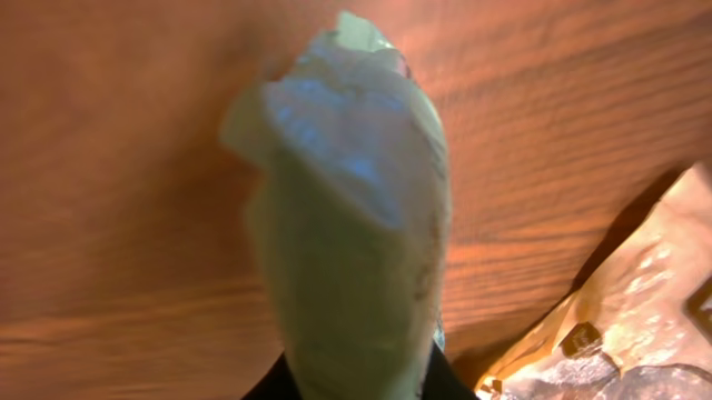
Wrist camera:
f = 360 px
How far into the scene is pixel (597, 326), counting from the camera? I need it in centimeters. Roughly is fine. 20 centimeters
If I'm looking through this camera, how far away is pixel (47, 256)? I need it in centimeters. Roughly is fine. 18 centimeters
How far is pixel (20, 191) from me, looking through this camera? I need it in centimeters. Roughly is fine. 17 centimeters
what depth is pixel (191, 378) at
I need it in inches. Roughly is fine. 8 inches
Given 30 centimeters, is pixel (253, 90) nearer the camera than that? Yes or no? yes
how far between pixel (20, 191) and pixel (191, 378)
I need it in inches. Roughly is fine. 5 inches
